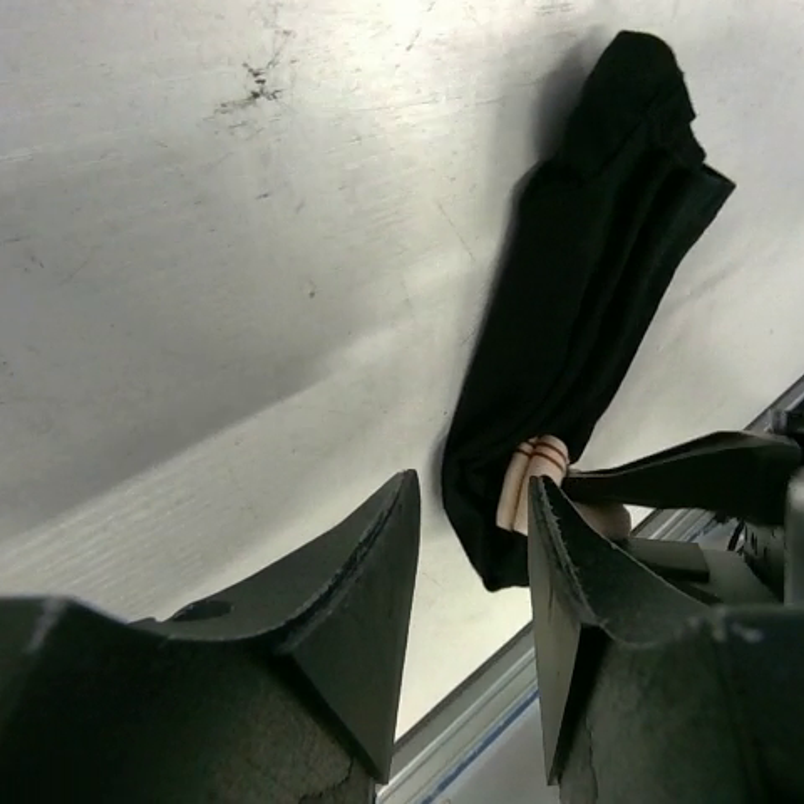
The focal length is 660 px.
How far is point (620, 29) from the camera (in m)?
0.185
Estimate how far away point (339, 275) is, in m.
0.156
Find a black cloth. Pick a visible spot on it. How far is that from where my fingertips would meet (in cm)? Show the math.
Where the fingertips would meet: pixel (476, 485), depth ~ 14.9 cm
Black cloth: pixel (615, 208), depth ~ 19.7 cm
Ahead = object depth - fingertip depth = 19.7 - 14.9 = 4.8 cm
Right of the fingertips ~ 4.0 cm
Down from the fingertips ~ -7.7 cm
Distance = sqrt(ahead**2 + right**2 + down**2) = sqrt(4.8**2 + 4.0**2 + (-7.7)**2) = 9.9 cm
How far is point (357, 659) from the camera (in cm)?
8.0
